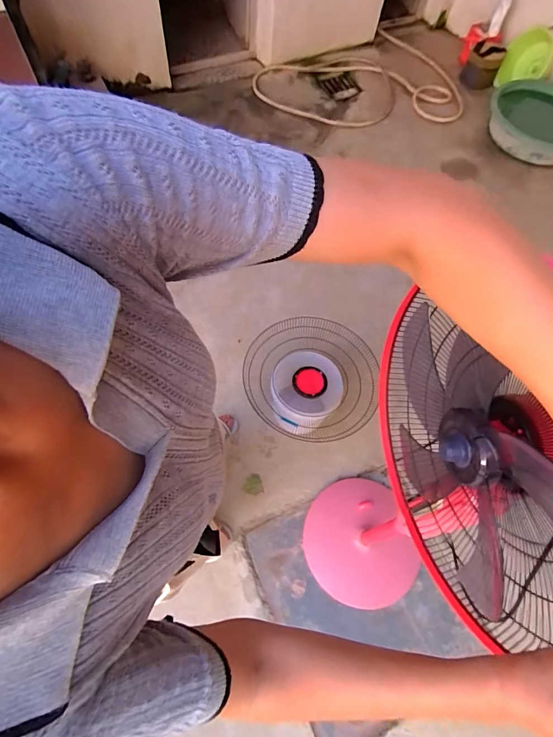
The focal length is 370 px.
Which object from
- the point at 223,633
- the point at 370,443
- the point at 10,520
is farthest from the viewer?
the point at 370,443

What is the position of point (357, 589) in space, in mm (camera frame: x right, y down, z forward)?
(258, 704, 1173)

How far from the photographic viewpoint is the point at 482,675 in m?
0.32

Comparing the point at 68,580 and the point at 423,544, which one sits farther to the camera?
the point at 423,544

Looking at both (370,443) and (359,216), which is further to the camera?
(370,443)

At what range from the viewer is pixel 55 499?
18.5cm

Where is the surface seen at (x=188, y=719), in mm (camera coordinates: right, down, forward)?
(-66, 266, 279)

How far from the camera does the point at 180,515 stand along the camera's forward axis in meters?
0.28

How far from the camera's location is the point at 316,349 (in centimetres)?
141.9

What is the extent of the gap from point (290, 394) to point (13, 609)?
1165 mm

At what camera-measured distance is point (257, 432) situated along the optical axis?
1.55 metres

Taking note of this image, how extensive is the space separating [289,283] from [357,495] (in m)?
1.07

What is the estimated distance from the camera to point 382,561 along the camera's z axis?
1215 millimetres

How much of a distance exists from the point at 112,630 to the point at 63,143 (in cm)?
26.8

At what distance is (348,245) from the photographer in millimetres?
276

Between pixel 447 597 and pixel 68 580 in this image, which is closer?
pixel 68 580

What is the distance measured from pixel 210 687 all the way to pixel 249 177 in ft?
1.21

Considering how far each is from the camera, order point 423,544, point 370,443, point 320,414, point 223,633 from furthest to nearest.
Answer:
point 370,443 > point 320,414 > point 423,544 > point 223,633

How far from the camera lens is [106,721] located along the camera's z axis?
0.732ft

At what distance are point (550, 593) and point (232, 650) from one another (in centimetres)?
37.9

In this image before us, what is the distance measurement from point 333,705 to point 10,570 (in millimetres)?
325

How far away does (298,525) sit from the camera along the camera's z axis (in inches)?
52.84

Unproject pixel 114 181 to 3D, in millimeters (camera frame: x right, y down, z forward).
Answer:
(-79, -92, 181)
